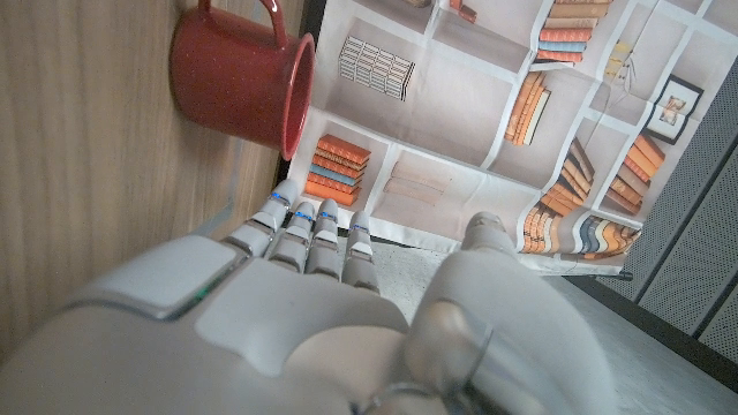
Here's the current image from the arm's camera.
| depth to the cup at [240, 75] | 17.0 centimeters |
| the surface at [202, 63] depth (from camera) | 16.7 centimeters |
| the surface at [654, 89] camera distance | 52.8 centimeters |
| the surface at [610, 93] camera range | 52.3 centimeters |
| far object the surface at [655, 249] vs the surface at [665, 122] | the surface at [655, 249] |
